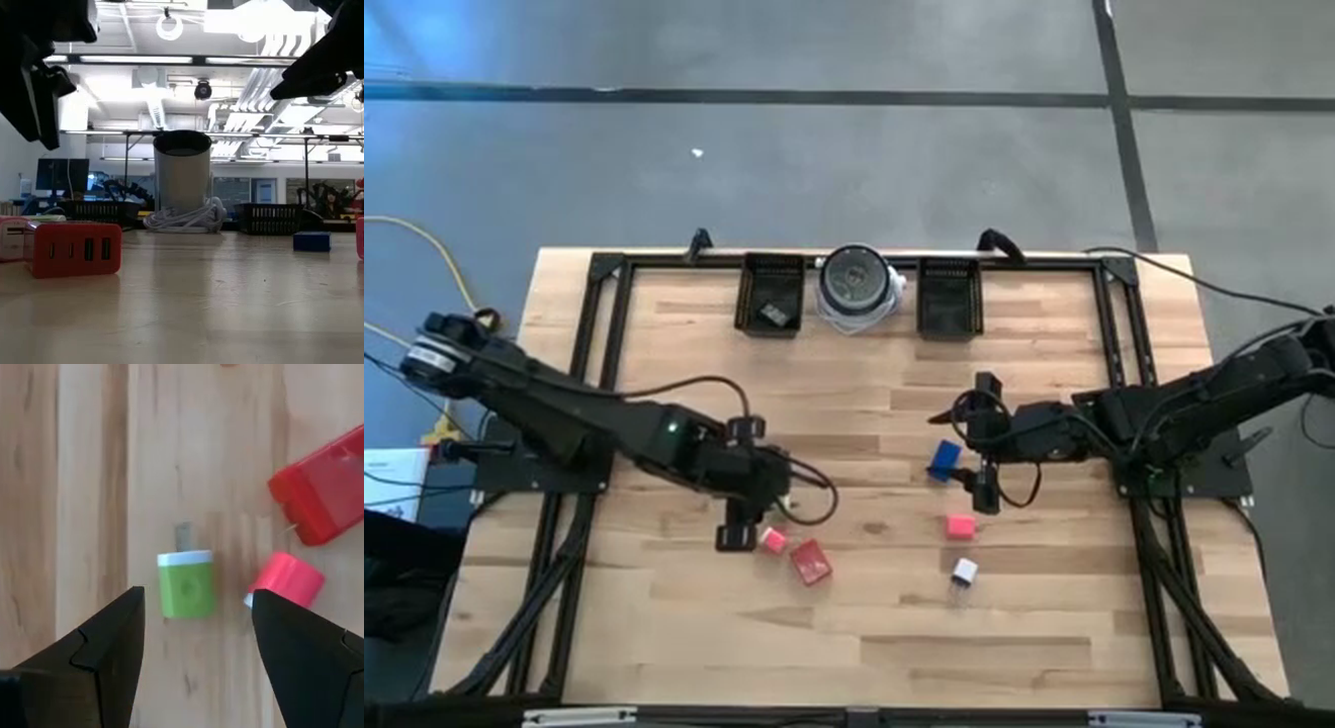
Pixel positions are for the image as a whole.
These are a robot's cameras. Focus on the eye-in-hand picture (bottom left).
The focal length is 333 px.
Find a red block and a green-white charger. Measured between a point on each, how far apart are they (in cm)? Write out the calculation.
Red block: at (337, 483), depth ≈ 17.3 cm
Green-white charger: at (186, 581), depth ≈ 17.0 cm
Gap across the image ≈ 9.5 cm
Depth gap = 17.3 - 17.0 = 0.3 cm
Total distance = sqrt(gap across the image^2 + depth gap^2) = sqrt(9.5^2 + 0.3^2) = 9.5 cm
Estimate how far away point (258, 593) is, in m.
0.102
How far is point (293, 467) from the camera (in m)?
0.177
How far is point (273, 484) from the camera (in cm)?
19.2
